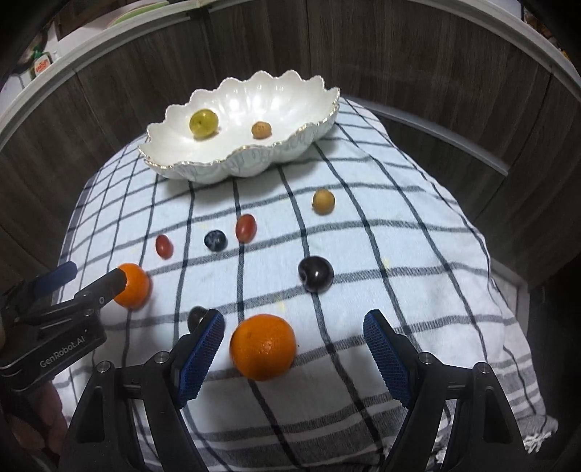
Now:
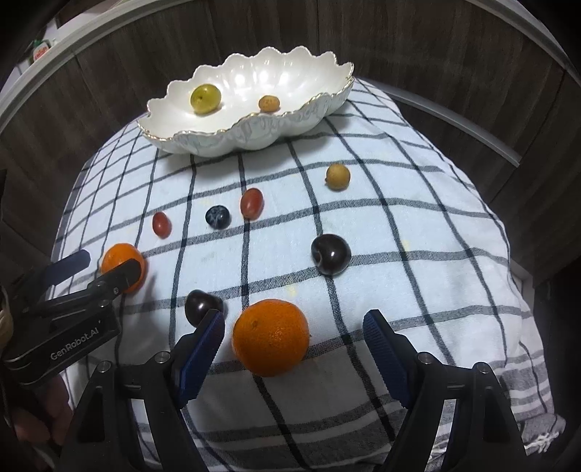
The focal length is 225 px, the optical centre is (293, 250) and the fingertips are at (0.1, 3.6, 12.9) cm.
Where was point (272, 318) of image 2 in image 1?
[263, 330]
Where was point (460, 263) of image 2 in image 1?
[438, 277]
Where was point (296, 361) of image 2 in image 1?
[285, 367]
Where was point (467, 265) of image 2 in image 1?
[445, 279]
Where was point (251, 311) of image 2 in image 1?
[245, 324]
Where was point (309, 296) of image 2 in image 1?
[297, 311]
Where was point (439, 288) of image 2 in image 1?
[417, 301]
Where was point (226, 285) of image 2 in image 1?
[223, 302]
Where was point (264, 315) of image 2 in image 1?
[257, 327]
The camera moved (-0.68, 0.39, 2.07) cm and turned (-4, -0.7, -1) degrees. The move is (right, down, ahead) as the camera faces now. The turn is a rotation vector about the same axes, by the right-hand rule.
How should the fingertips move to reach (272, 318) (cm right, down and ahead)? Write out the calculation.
Same point in image 1: (263, 330)
Lens distortion: small
Without the rotation = (263, 330) rotated by (4, 0.7, 1) degrees = (265, 312)
Disparity in x = 265 − 272 = -7 px, too small to triangulate
Estimated depth ≈ 11.4 cm
Right of the camera ≈ -1.1 cm
Down from the camera ≈ 3.6 cm
Offset = (right, down, depth) − fingertips = (-1.1, 3.6, 11.4) − (0.1, 3.6, 12.9) = (-1.2, 0.0, -1.5) cm
Between the fingers? yes
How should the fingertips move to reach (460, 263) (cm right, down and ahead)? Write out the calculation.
Same point in image 1: (438, 277)
Lens distortion: too large to triangulate
Estimated depth ≈ 14.4 cm
Right of the camera ≈ 13.4 cm
Down from the camera ≈ 1.1 cm
Offset = (right, down, depth) − fingertips = (13.4, 1.1, 14.4) − (0.1, 3.6, 12.9) = (13.3, -2.5, 1.5) cm
Between the fingers? no
